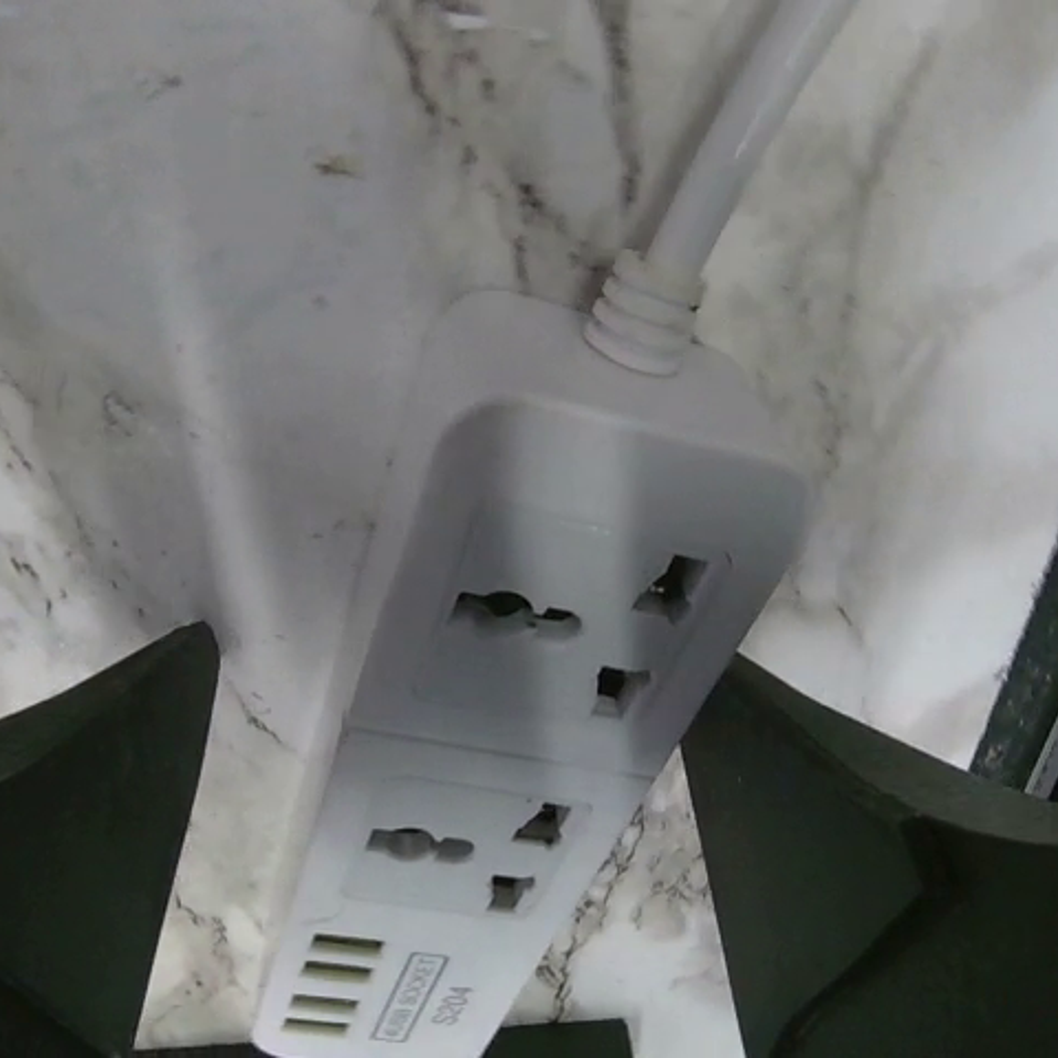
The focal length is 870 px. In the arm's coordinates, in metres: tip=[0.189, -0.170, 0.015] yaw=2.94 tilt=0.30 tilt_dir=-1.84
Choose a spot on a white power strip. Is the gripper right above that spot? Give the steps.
White power strip: at (589, 534)
Spot straight below the gripper: (442, 648)
Error right in the picture ≈ 0.019 m
Error up in the picture ≈ 0.044 m
Picture right, in the arm's axes = (cos(yaw), sin(yaw)) = (cos(2.94), sin(2.94)) = (-0.980, 0.200)
Picture up, in the arm's axes = (-sin(yaw), cos(yaw)) = (-0.200, -0.980)
Move = error right · picture right + error up · picture up = 0.019 · (-0.980, 0.200) + 0.044 · (-0.200, -0.980) = (-0.027, -0.039) m
Target = tip + move = (0.189, -0.170) + (-0.027, -0.039) = (0.162, -0.209) m
Length of the move = √((-0.027)² + (-0.039)²) = 0.047 m
Lined up (within 0.02 m)? 0.047 ≥ 0.02, so no
